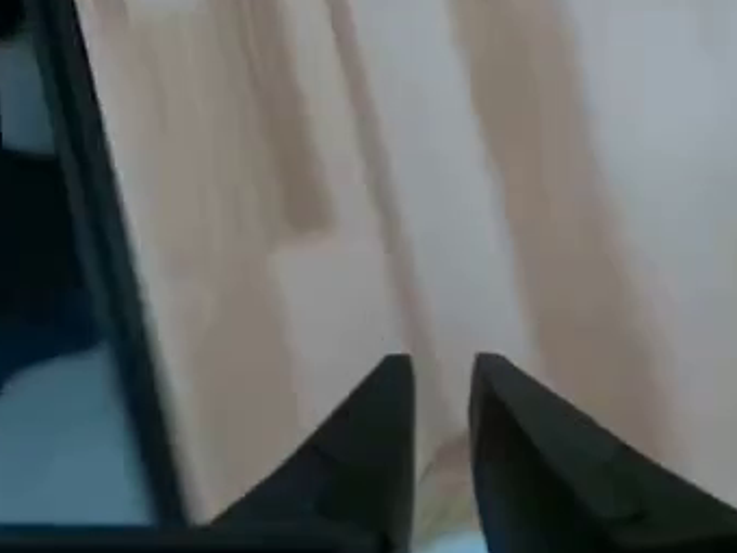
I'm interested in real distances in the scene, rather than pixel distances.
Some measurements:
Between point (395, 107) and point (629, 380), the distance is 0.13 meters.
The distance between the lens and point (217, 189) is 0.27 meters.
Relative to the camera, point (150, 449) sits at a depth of 0.27 meters.
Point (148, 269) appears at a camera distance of 0.28 meters.
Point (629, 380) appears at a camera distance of 0.25 meters.
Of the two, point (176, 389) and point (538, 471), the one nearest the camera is point (538, 471).
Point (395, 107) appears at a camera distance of 0.26 meters.
